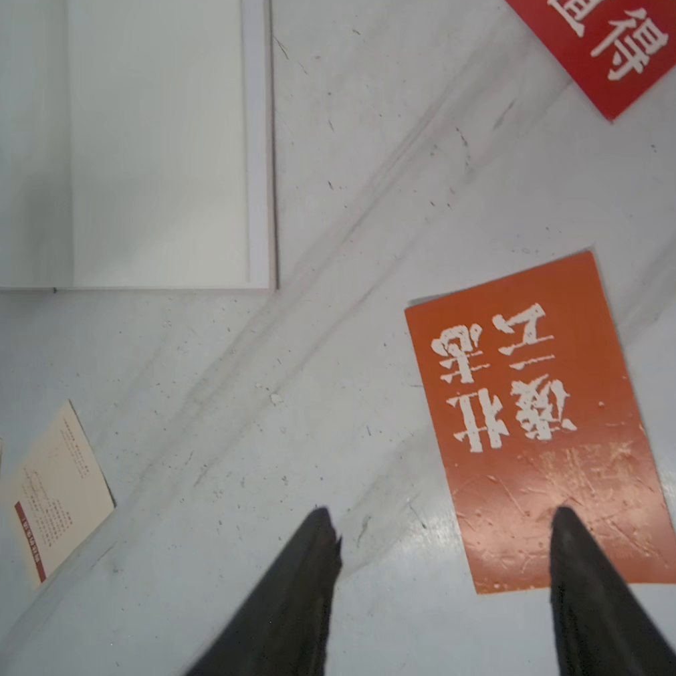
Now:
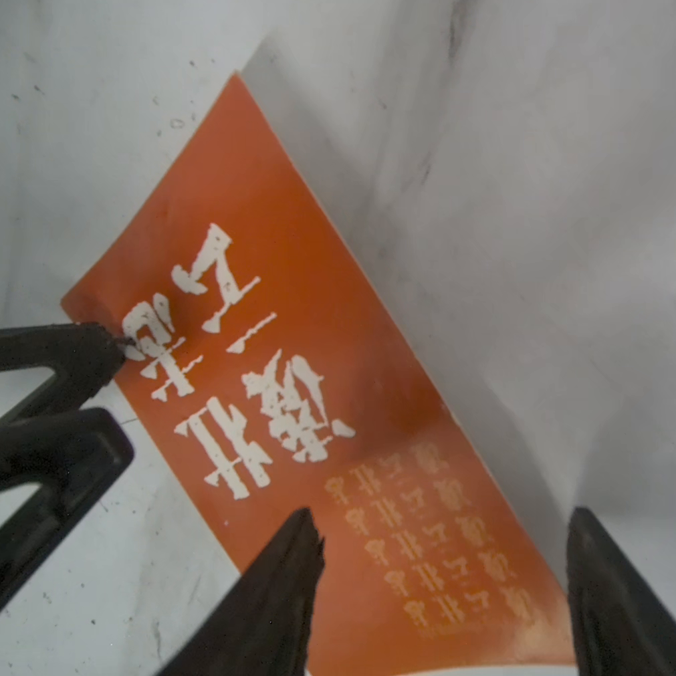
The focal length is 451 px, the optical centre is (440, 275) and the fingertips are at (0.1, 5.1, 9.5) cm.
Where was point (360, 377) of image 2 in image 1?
[594, 400]
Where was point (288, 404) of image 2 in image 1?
[538, 403]
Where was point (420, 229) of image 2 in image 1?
[642, 342]
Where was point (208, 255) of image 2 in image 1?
[525, 316]
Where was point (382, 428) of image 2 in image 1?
[596, 429]
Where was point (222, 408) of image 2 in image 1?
[488, 396]
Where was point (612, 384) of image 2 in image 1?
out of view
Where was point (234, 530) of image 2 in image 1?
[460, 470]
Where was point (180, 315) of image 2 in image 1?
[486, 339]
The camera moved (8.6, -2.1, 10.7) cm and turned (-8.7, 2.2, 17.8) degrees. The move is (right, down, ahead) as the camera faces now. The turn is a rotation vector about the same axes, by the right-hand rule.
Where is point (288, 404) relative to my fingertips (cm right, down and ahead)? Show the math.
Match in image 1: (538, 403)
Lens distortion: small
With the camera's turn undone = (538, 403) rotated by (8.7, -2.2, -17.8) degrees = (541, 300)
Parallax in x = 541 - 288 = 253 px
Pixels from centre = 541 - 440 = 101 px
Depth = (focal length · move right - pixels from centre · move ahead) / parallax = (451 · 8.6 - 101 · 10.7) / 253 = (3878.6 - 1080.7) / 253 = 2797.9 / 253 = 11.1 cm
Right of the camera ≈ -3.8 cm
Down from the camera ≈ 2.9 cm
From the fingertips = (right, down, depth) - fingertips = (-3.8, 2.9, 11.1) - (0.1, 5.1, 9.5) = (-3.9, -2.2, 1.6) cm
If I closed now, would that point be between the fingertips? no
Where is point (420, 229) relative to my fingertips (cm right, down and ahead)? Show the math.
Match in image 1: (642, 342)
Lens distortion: small
With the camera's turn undone = (642, 342) rotated by (8.7, -2.2, -17.8) degrees = (622, 213)
Parallax in x = 622 - 420 = 202 px
Pixels from centre = 622 - 440 = 182 px
Depth = (focal length · move right - pixels from centre · move ahead) / parallax = (451 · 8.6 - 182 · 10.7) / 202 = (3878.6 - 1947.4) / 202 = 1931.2 / 202 = 9.6 cm
Right of the camera = (x - centre x) · depth / focal length = (420 - 440) · 9.6 / 451 = -0.4 cm
Down from the camera = (y - centre y) · depth / focal length = (229 - 275) · 9.6 / 451 = -1.0 cm
From the fingertips = (right, down, depth) - fingertips = (-0.4, -1.0, 9.6) - (0.1, 5.1, 9.5) = (-0.5, -6.1, 0.1) cm
If I closed now, would that point be between the fingertips? no
